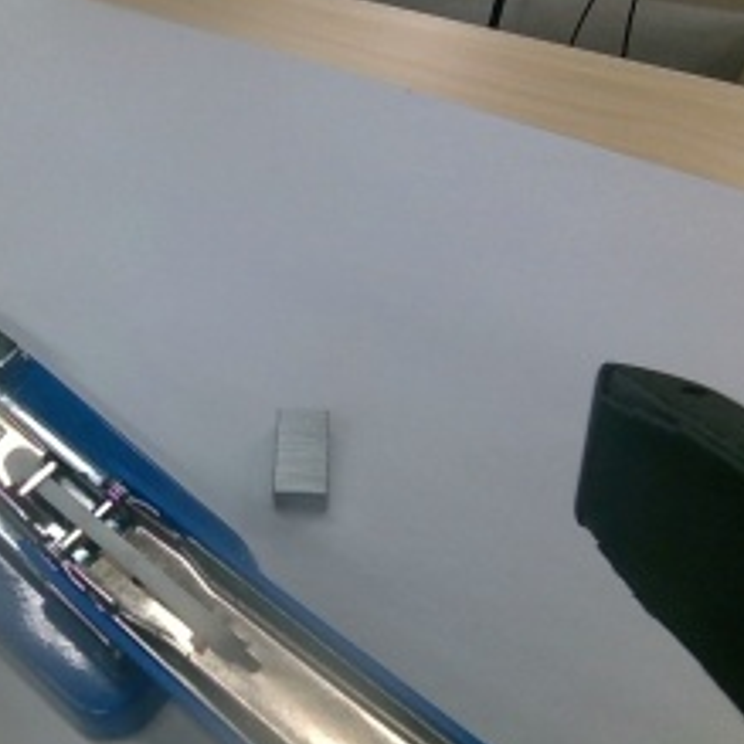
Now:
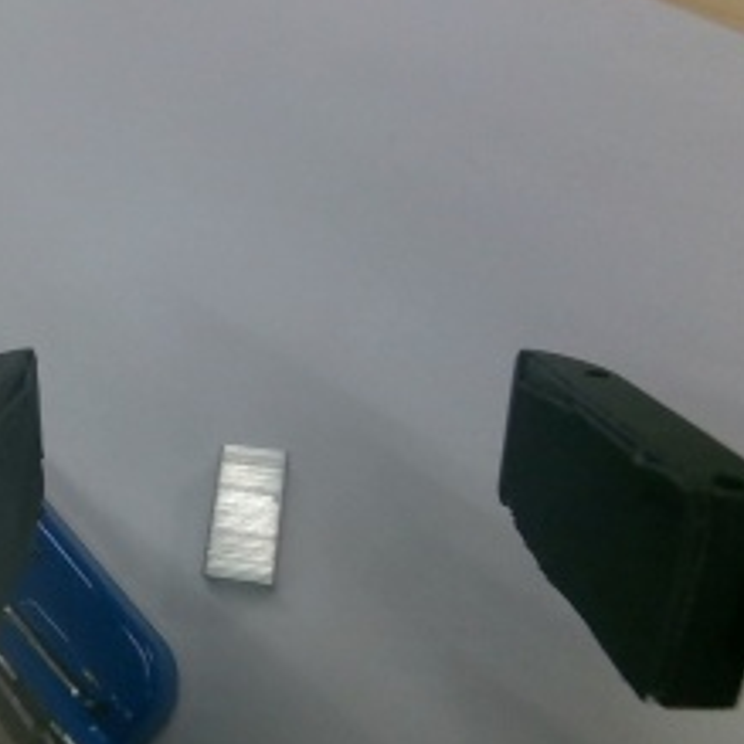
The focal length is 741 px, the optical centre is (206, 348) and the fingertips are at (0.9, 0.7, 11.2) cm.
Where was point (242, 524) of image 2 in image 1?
[299, 457]
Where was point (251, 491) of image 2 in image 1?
[303, 436]
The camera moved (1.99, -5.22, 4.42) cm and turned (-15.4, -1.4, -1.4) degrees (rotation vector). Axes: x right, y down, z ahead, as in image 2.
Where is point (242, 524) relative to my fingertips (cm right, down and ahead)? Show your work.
Match in image 1: (299, 457)
Lens distortion: small
With the camera's turn undone = (299, 457) rotated by (15.4, 1.4, 1.4) degrees = (317, 259)
Disparity in y = 259 - 524 = -265 px
Pixels from centre = 259 - 348 = -89 px
Depth = (focal length * move down - pixels from centre * move ahead) / disparity = (741 * (-5.22) - (-89) * 4.42) / (-265) = (-3868.02 - (-393.38)) / (-265) = -3474.64 / (-265) = 13.1 cm
Right of the camera = (x - centre x) * depth / focal length = (242 - 206) * 13.1 / 741 = 0.6 cm
Down from the camera = (y - centre y) * depth / focal length = (524 - 348) * 13.1 / 741 = 3.1 cm
Offset = (right, down, depth) - fingertips = (0.6, 3.1, 13.1) - (0.9, 0.7, 11.2) = (-0.3, 2.4, 1.9) cm
Between the fingers? no
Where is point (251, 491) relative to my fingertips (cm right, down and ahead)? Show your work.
Match in image 1: (303, 436)
Lens distortion: small
With the camera's turn undone = (303, 436) rotated by (15.4, 1.4, 1.4) degrees = (322, 238)
Disparity in y = 238 - 491 = -253 px
Pixels from centre = 238 - 348 = -110 px
Depth = (focal length * move down - pixels from centre * move ahead) / disparity = (741 * (-5.22) - (-110) * 4.42) / (-253) = (-3868.02 - (-486.2)) / (-253) = -3381.82 / (-253) = 13.4 cm
Right of the camera = (x - centre x) * depth / focal length = (251 - 206) * 13.4 / 741 = 0.8 cm
Down from the camera = (y - centre y) * depth / focal length = (491 - 348) * 13.4 / 741 = 2.6 cm
Offset = (right, down, depth) - fingertips = (0.8, 2.6, 13.4) - (0.9, 0.7, 11.2) = (-0.1, 1.9, 2.2) cm
Between the fingers? no
